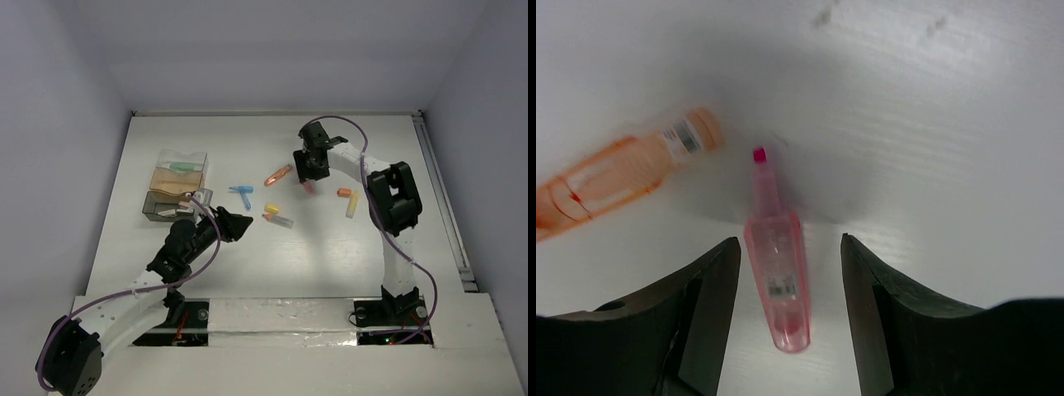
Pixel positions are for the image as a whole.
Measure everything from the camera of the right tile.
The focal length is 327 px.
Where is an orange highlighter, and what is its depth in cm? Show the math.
Position in the image: (619, 177)
Edge pixels: (608, 144), (636, 200)
Span in the image = √((636 − 608)² + (200 − 144)²) = 63 px
Actual span ≈ 2.7 cm
Distance = focal length × actual span / span in the image = 327 × 2.7 / 63 = 14.0 cm
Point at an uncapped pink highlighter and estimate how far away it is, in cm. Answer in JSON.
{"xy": [779, 288], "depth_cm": 16.1}
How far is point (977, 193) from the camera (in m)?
0.15
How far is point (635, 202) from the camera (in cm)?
15.8
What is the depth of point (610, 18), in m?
0.13
